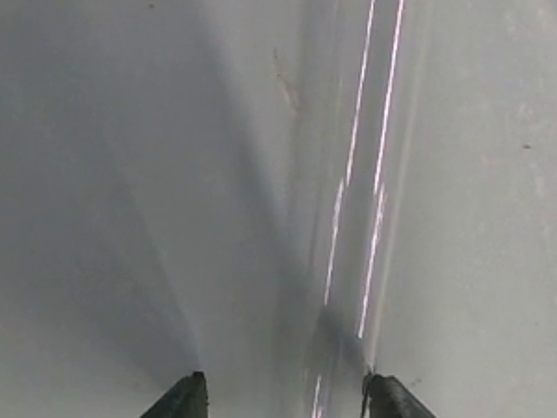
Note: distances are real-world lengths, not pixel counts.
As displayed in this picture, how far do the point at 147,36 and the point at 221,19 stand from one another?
1.2cm

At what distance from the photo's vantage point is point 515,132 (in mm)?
131

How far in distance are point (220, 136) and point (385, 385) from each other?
0.175 feet

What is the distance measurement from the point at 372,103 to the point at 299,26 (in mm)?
18

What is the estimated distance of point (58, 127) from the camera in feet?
0.41

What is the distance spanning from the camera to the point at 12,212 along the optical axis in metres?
0.13

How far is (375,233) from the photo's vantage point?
0.447ft

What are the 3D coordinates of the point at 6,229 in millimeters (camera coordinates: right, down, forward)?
(-48, 4, 131)

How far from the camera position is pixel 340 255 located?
137 mm

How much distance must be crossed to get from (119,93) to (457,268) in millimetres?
70

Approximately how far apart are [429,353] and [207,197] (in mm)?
57

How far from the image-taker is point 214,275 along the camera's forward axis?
13.7 cm

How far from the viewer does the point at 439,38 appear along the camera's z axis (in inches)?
4.87

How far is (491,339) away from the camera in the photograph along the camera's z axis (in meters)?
0.15

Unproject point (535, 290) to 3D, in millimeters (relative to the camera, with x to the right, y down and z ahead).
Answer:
(52, 16, 144)

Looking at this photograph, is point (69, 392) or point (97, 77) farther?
point (69, 392)

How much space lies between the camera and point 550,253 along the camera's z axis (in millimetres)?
141

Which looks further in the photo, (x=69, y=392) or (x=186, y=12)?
(x=69, y=392)

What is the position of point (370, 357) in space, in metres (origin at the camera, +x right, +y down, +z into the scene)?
(0.019, 0.031, 0.147)

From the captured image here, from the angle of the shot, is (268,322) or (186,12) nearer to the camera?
(186,12)

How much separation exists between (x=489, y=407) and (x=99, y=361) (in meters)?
0.08
